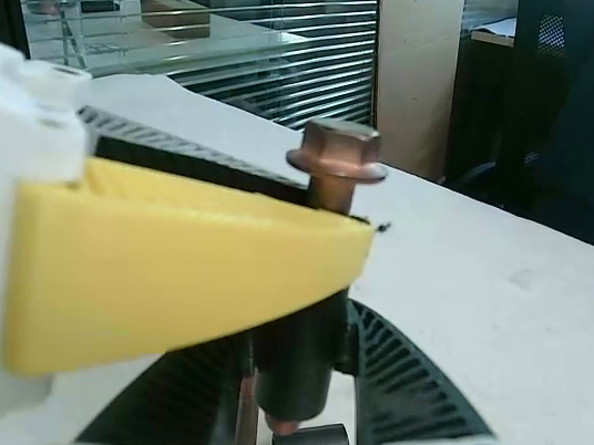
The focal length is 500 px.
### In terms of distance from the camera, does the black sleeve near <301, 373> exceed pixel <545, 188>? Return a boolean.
False

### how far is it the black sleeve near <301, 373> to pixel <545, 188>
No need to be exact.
About 20 inches

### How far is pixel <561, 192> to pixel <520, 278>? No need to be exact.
About 7 inches

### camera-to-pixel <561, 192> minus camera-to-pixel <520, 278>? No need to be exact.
About 5 inches

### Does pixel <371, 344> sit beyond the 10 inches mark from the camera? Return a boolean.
False

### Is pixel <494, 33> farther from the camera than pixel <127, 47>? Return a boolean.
True

